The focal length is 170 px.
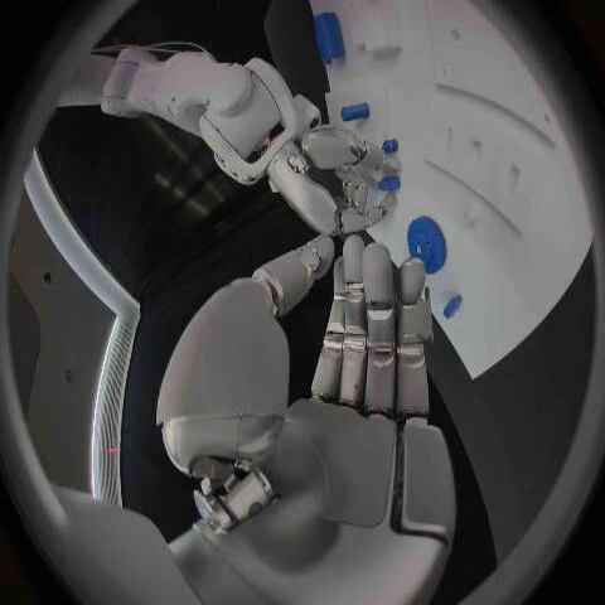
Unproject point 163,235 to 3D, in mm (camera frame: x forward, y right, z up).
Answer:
(959, -1016, 394)

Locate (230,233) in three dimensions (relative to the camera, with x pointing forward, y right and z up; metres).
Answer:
(1.200, -0.566, 0.422)

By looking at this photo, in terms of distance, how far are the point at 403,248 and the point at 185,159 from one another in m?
1.19

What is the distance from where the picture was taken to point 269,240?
3.575ft

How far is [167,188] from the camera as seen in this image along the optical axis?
0.79m

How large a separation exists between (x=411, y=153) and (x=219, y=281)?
109.4 centimetres

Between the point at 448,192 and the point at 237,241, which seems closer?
the point at 448,192

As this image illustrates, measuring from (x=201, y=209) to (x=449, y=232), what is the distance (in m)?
1.30

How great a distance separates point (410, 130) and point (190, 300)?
1249 millimetres

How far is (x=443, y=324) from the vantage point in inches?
8.49

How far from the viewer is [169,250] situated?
104.8 centimetres

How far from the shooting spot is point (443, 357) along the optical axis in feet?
0.81

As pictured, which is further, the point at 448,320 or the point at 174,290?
the point at 174,290

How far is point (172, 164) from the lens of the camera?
0.73 meters

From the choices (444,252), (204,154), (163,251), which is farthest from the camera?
(163,251)

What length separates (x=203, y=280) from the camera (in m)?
1.06

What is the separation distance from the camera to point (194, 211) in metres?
0.98

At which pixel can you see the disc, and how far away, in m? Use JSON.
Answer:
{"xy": [427, 238], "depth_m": 0.172}
